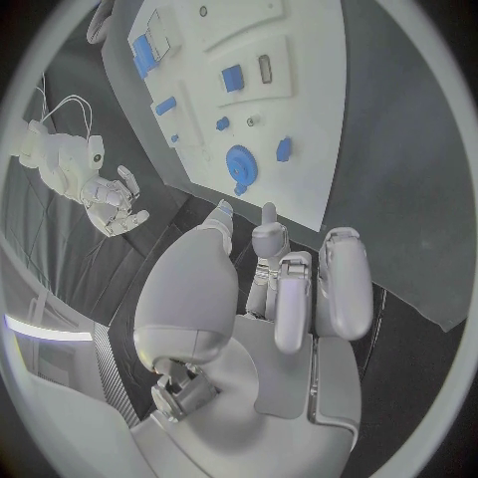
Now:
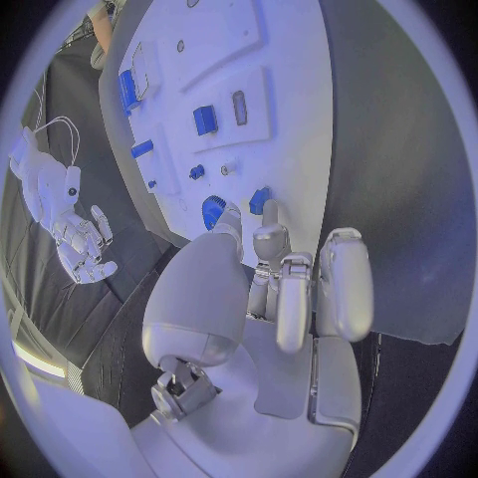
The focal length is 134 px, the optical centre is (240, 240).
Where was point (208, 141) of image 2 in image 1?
[235, 96]
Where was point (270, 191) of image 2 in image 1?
[291, 142]
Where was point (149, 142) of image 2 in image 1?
[172, 99]
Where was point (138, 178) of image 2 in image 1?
[158, 135]
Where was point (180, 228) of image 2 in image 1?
[203, 178]
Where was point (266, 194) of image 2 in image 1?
[288, 144]
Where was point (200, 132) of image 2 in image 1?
[229, 90]
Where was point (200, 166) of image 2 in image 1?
[225, 118]
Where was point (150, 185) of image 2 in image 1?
[173, 139]
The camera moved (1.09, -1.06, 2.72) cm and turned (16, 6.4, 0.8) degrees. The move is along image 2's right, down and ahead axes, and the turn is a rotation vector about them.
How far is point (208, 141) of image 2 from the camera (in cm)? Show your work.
In image 1: (235, 96)
Lens distortion: too large to triangulate
Estimated depth ≈ 13.4 cm
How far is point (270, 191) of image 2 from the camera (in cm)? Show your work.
In image 1: (291, 142)
Lens distortion: too large to triangulate
Estimated depth ≈ 13.6 cm
